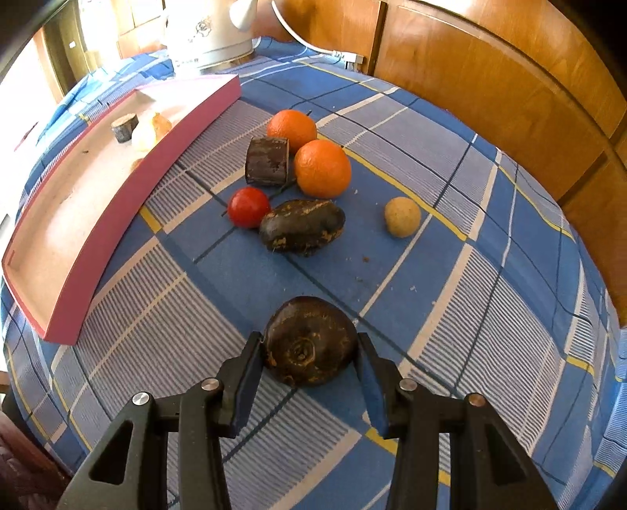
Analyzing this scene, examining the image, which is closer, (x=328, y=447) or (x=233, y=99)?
(x=328, y=447)

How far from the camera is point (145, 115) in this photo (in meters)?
0.21

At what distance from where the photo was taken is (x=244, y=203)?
13.7 centimetres

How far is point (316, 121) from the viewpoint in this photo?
20.6 cm

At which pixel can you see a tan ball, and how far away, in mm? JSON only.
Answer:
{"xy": [403, 217], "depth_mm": 146}

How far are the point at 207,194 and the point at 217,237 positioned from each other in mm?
41

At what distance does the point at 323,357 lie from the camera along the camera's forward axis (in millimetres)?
104

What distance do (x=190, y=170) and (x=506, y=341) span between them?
0.29 meters

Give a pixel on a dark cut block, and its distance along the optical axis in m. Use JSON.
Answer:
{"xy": [267, 161], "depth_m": 0.142}

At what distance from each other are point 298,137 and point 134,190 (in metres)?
0.13

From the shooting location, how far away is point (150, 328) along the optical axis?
120 millimetres

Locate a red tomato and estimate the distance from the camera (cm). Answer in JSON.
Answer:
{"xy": [249, 207], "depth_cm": 13.7}

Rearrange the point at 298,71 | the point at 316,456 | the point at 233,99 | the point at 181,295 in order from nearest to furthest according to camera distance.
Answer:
the point at 316,456
the point at 181,295
the point at 233,99
the point at 298,71

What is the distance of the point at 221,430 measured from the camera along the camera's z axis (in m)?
0.06

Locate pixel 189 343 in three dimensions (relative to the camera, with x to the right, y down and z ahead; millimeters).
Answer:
(-67, 39, 120)

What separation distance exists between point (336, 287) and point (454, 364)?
9.3 cm

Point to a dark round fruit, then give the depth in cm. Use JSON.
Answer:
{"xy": [310, 345], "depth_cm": 10.5}

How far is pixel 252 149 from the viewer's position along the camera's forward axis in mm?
139

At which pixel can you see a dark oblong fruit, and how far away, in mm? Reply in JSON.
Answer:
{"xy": [302, 226], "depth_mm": 115}

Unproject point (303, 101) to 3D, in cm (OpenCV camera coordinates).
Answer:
(-0.6, -19.6, 22.1)

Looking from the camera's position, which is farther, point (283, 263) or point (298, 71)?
point (298, 71)

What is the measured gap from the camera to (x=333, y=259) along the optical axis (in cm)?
14.9

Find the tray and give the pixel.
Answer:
[110, 196]
